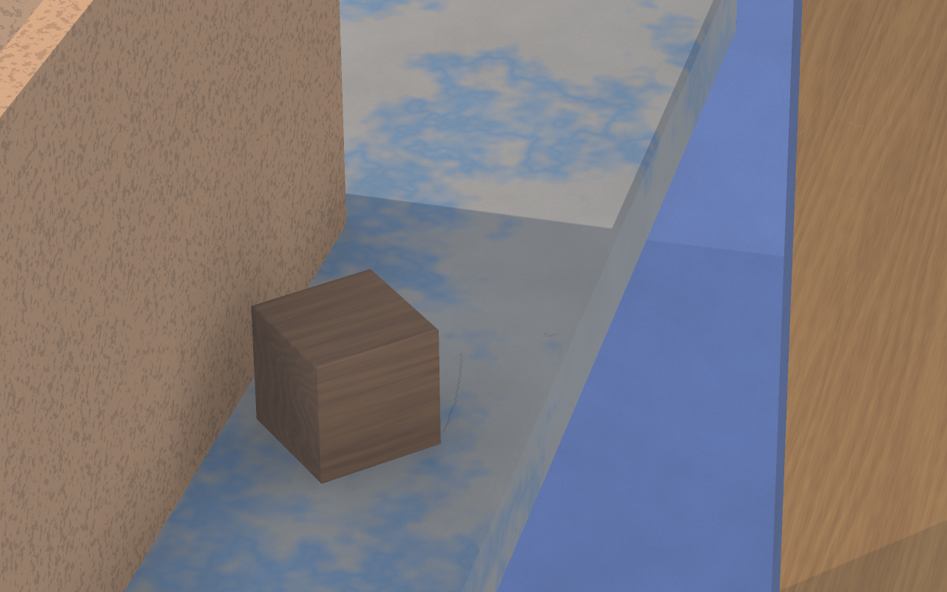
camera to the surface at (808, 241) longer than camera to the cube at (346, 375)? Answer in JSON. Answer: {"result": true}
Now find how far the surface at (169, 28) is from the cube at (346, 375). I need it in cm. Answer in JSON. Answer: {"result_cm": 11.3}
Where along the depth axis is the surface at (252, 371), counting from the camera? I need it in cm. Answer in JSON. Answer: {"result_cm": 108.7}
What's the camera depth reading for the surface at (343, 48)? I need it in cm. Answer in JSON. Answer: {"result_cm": 126.0}
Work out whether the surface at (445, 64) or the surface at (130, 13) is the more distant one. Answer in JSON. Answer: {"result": "surface at (445, 64)"}
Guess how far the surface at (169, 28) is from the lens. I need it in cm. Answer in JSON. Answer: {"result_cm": 97.6}
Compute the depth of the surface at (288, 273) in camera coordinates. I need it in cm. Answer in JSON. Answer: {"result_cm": 110.9}
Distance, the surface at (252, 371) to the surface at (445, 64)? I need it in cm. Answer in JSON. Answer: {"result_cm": 19.7}
